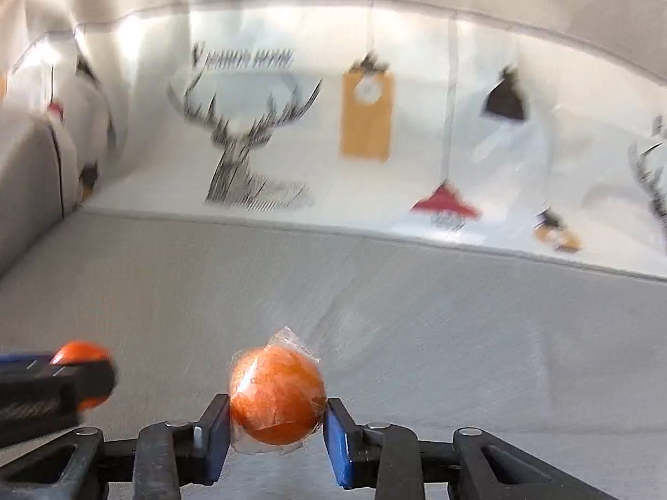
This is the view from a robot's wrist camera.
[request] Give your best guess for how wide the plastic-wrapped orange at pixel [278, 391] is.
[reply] 1.2 in.
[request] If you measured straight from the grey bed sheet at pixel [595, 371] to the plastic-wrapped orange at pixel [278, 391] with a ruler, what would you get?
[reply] 12.1 in.
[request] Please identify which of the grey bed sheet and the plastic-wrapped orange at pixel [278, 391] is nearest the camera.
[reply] The plastic-wrapped orange.
